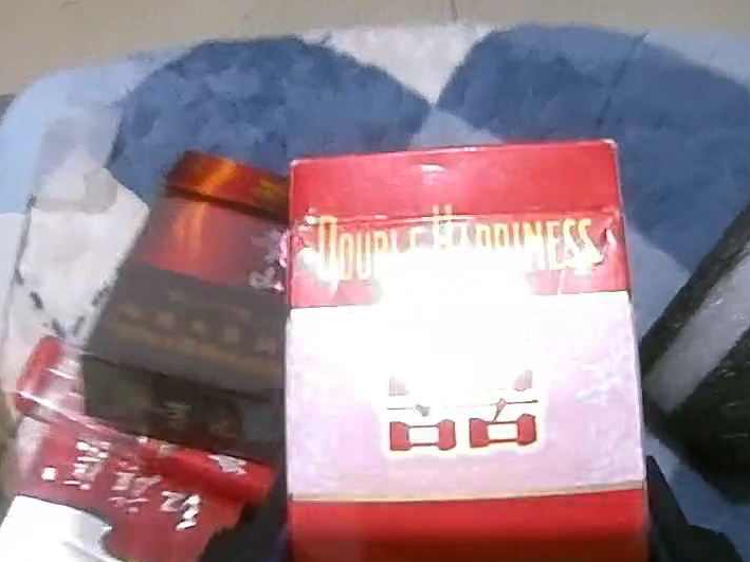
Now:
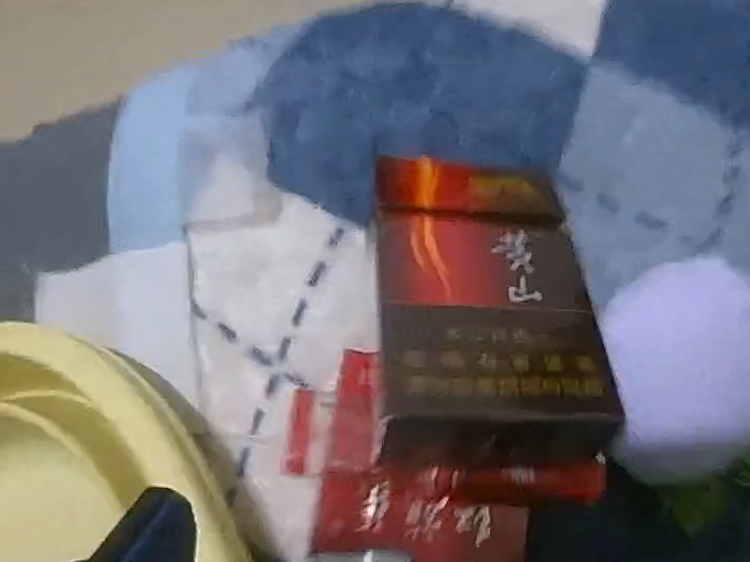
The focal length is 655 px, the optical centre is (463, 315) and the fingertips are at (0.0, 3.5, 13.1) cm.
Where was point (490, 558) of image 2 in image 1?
[187, 546]
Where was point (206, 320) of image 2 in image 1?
[23, 287]
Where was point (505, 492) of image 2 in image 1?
[214, 482]
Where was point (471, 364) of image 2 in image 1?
[181, 326]
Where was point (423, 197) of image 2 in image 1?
[208, 186]
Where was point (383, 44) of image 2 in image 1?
[248, 69]
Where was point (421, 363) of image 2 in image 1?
[135, 315]
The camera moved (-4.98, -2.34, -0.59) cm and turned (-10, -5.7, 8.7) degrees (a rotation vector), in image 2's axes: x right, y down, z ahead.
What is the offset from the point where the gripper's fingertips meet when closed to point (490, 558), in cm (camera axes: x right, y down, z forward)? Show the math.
In image 1: (187, 546)
Lens distortion: too large to triangulate
Depth by eye ~ 15.2 cm
Right of the camera ~ 0.6 cm
Down from the camera ~ 5.9 cm
From the fingertips = (right, down, depth) - fingertips = (0.6, 5.9, 15.2) - (0.0, 3.5, 13.1) = (0.6, 2.4, 2.1) cm
Would the fingertips close on that exact spot? no
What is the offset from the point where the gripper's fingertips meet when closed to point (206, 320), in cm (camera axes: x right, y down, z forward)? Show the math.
In image 1: (23, 287)
Lens distortion: too large to triangulate
Depth by eye ~ 20.7 cm
Right of the camera ~ -8.6 cm
Down from the camera ~ 0.1 cm
From the fingertips = (right, down, depth) - fingertips = (-8.6, 0.1, 20.7) - (0.0, 3.5, 13.1) = (-8.6, -3.4, 7.6) cm
Would the fingertips close on that exact spot? no
